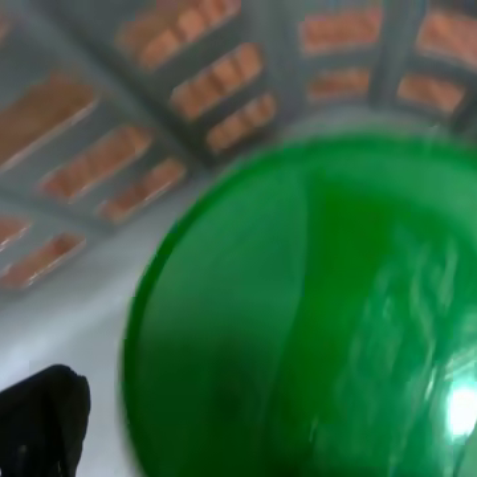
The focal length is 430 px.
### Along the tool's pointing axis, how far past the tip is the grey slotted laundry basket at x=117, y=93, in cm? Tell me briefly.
1.5 cm.

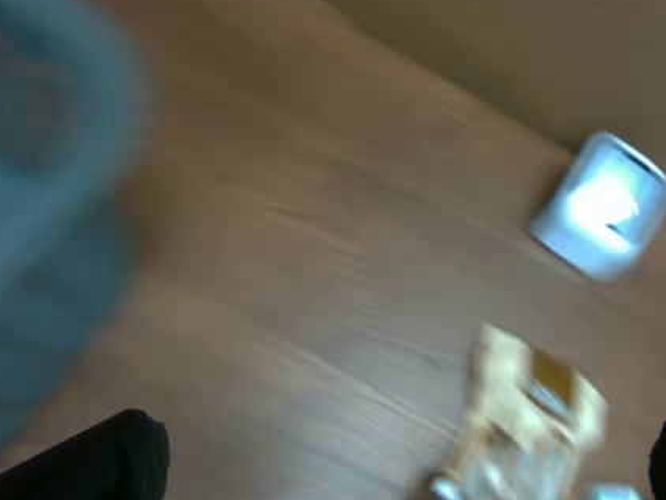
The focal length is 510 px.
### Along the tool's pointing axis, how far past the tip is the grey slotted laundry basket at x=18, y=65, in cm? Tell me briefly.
23.1 cm.

